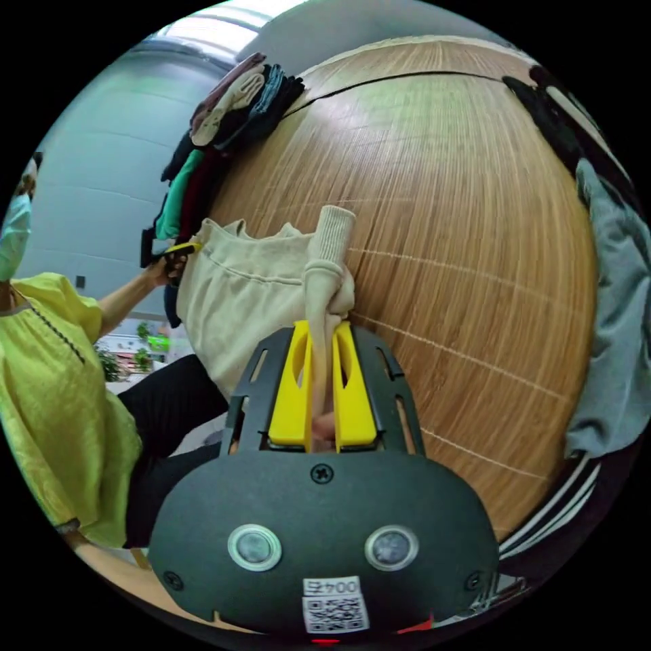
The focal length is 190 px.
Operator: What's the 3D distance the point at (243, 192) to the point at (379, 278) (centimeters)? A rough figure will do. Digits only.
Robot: 48
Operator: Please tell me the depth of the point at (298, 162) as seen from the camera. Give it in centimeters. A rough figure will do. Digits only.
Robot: 28
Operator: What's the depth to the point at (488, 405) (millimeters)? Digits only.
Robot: 109
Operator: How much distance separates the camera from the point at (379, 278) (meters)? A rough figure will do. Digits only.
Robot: 0.18
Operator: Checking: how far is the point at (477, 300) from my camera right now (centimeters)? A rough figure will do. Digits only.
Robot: 12
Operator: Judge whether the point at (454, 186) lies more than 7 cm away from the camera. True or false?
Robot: true
